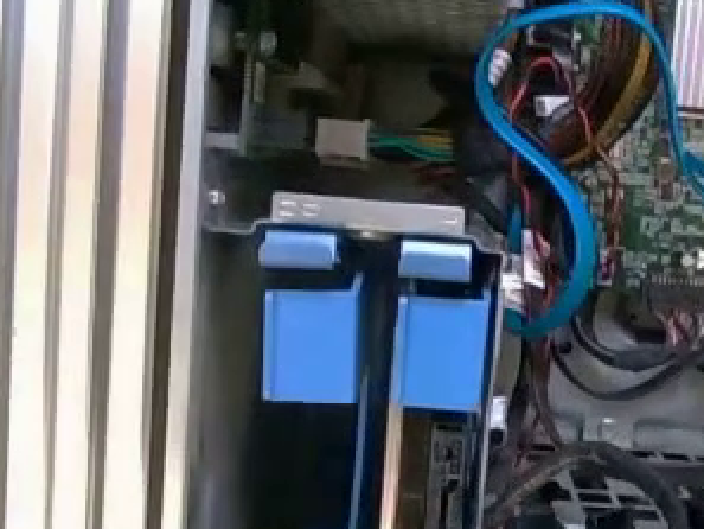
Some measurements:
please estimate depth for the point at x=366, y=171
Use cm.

Looks like 27.8 centimeters.

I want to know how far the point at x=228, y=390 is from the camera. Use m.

0.262 meters.

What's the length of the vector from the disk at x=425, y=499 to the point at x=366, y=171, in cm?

About 9.9 centimeters apart.

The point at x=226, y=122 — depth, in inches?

It's roughly 9.0 inches from the lens.

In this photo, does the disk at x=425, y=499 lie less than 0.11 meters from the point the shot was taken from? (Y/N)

N

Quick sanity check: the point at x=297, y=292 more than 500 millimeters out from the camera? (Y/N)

N

